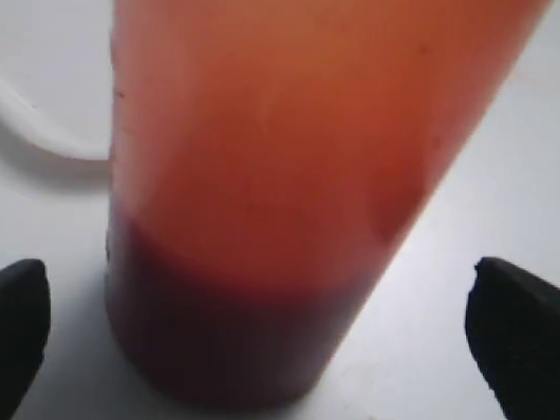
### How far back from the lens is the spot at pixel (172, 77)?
I'd say 7.4 centimetres.

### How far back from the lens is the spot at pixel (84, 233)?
I'd say 16.9 centimetres.

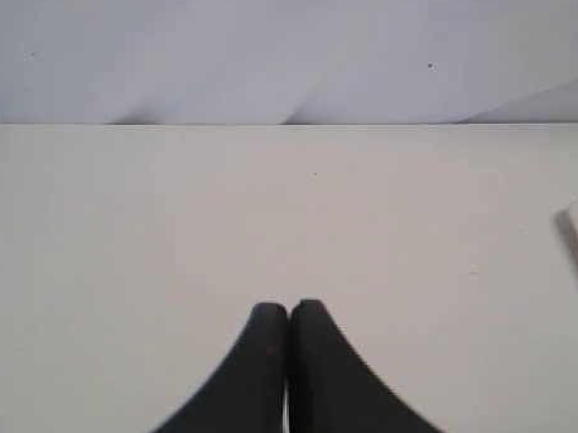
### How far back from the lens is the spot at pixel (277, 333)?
I'd say 10.8 centimetres.

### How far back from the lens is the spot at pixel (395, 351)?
I'd say 38.6 centimetres.

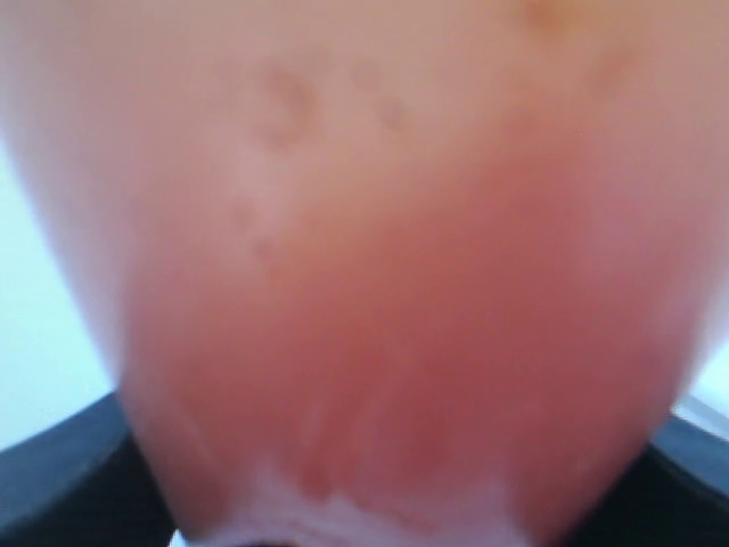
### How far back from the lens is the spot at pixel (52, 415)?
I'd say 33.3 centimetres.

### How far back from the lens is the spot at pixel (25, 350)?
I'd say 31.4 centimetres.

